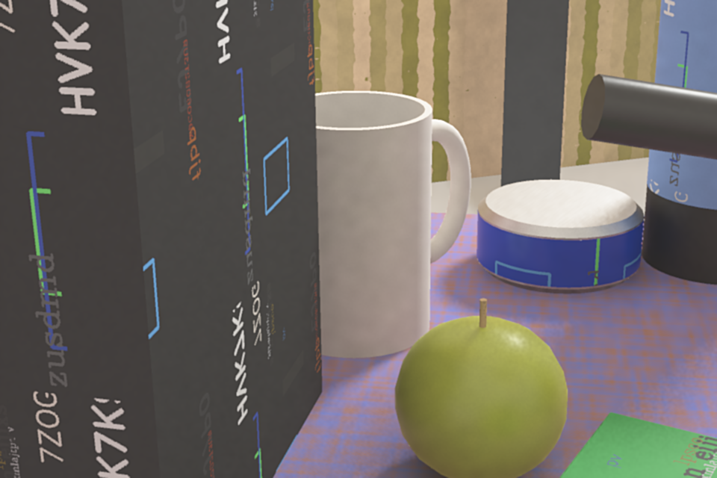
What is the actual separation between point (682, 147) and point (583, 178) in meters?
3.272

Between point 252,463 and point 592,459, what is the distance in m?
0.132

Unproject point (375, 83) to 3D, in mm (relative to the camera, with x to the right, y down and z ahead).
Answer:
(49, -452, 3406)

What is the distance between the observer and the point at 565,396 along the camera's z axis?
0.411 meters

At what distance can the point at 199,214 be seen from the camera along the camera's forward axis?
0.333 meters

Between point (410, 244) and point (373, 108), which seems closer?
point (410, 244)

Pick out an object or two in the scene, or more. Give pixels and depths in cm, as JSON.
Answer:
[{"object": "can", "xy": [559, 236], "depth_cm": 57.0}]

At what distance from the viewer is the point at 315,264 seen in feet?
1.515

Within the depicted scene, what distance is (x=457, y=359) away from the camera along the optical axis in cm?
39.9

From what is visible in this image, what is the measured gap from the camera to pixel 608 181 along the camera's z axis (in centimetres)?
357.2

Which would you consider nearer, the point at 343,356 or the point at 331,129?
the point at 331,129

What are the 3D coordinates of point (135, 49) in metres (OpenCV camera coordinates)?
(-0.054, -0.046, 0.283)

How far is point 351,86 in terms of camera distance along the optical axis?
11.105 ft

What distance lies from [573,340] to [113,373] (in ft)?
0.904

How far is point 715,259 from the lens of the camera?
587mm

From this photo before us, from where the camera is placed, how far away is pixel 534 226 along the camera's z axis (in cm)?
57.5

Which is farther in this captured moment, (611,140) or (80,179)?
(611,140)

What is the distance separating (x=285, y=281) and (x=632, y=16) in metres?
3.380
